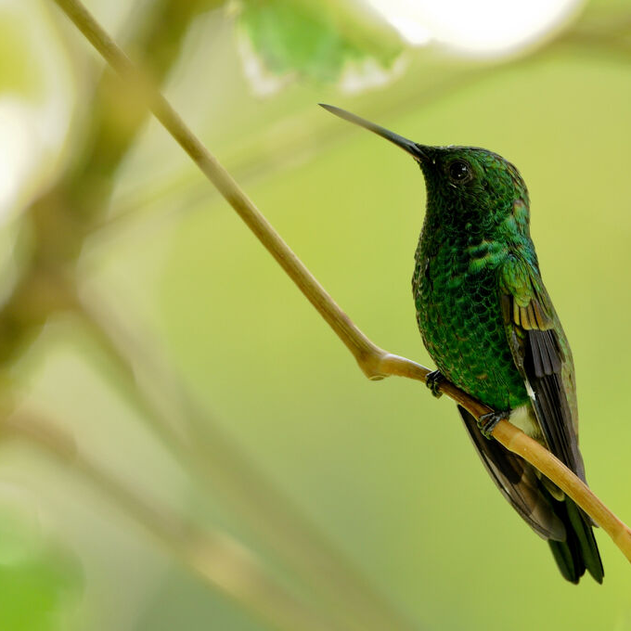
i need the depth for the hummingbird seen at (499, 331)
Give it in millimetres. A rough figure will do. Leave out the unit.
212

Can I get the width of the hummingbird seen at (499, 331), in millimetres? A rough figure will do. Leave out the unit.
21

